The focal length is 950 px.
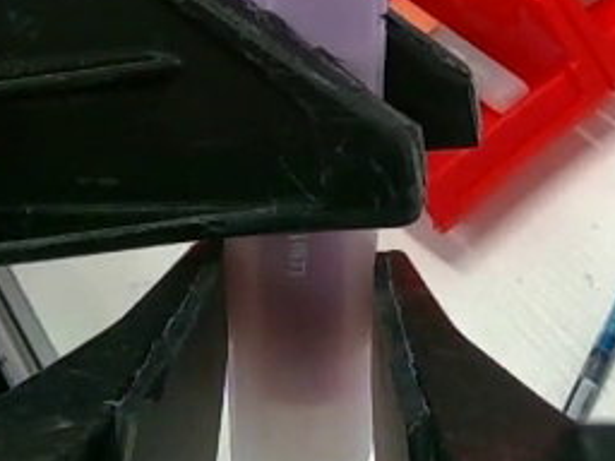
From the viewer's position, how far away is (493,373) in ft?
0.311

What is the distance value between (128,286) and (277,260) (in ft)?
1.376

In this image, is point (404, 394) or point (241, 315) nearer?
point (404, 394)

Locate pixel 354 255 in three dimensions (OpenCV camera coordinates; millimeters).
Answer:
(7, 4, 141)

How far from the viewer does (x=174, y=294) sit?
0.122 meters

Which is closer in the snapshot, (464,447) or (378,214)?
(464,447)

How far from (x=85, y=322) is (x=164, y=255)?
2.27 inches

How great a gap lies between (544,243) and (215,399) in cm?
37.6

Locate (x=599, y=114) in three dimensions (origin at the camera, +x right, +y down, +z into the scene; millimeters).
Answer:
(161, -64, 512)

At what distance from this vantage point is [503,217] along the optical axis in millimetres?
496

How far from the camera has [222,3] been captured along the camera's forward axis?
0.118m

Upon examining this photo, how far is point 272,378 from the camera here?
149mm

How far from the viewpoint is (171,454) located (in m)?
0.099

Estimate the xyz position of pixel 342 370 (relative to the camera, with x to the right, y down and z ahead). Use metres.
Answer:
(0.005, 0.022, 0.150)

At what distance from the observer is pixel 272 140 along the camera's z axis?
122 mm

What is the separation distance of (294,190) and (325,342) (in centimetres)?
3.2

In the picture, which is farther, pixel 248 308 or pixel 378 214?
pixel 248 308

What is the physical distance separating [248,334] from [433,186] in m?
0.330

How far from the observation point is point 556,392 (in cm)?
43.7

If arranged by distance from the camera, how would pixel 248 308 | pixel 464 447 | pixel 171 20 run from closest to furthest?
1. pixel 464 447
2. pixel 171 20
3. pixel 248 308

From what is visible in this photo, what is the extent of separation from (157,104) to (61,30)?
16 millimetres

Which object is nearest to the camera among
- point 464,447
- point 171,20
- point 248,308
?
point 464,447

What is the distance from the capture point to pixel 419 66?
0.139 meters
